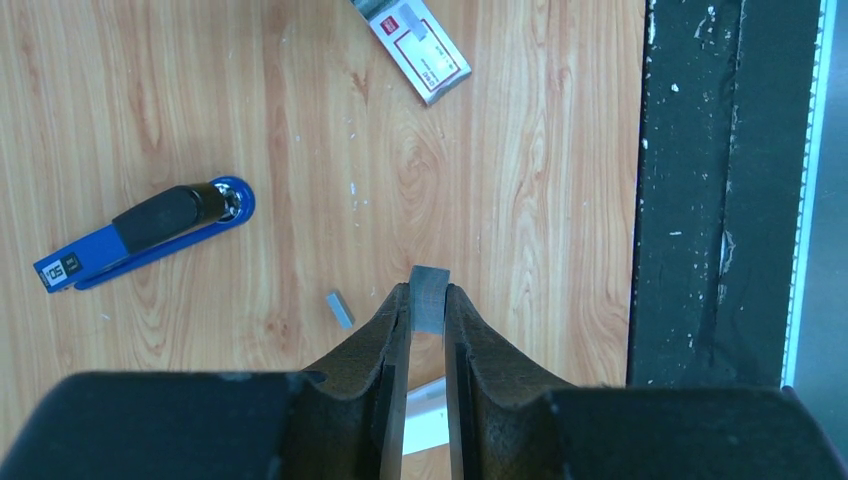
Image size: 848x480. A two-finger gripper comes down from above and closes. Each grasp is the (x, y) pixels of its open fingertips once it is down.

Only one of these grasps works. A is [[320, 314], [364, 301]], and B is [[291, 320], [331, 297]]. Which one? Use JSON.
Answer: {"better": "A", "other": "finger_hits_object"}

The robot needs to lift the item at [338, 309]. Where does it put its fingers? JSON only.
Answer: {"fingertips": [[323, 314], [358, 297]]}

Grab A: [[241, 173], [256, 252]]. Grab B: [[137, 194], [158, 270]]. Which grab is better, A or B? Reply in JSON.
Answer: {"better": "B", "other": "slips"}

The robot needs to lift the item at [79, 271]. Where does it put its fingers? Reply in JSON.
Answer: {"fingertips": [[123, 206], [154, 269]]}

